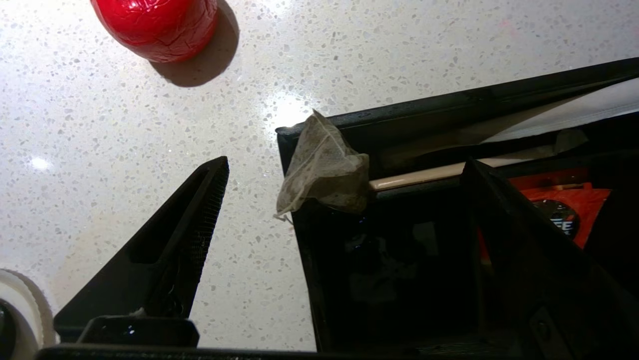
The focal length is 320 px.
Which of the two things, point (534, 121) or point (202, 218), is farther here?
point (534, 121)

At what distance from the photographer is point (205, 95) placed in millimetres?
239

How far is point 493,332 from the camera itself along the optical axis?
0.160 m

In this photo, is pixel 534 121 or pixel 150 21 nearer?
pixel 534 121

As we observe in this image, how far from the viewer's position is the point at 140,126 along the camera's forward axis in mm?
241

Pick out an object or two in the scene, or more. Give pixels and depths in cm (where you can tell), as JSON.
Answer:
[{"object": "tea bag", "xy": [323, 171], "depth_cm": 12.4}, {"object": "red sachet", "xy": [564, 215], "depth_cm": 16.9}, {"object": "black box", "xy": [399, 259]}]

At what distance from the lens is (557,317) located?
7.1cm

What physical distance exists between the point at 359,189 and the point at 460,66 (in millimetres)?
154

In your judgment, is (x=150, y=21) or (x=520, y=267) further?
(x=150, y=21)

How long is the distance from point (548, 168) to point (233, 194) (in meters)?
0.197

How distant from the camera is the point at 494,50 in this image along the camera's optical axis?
22.7cm

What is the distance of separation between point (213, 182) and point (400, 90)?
17.2cm

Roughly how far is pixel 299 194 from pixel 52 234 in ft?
0.787

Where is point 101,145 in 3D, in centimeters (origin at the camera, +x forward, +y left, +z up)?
(24.4, 16.7, 3.0)

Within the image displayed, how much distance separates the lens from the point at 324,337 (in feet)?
0.555

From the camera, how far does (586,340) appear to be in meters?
0.063

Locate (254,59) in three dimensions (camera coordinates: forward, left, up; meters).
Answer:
(0.237, 0.047, 0.093)

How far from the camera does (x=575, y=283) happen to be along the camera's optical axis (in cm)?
7.1
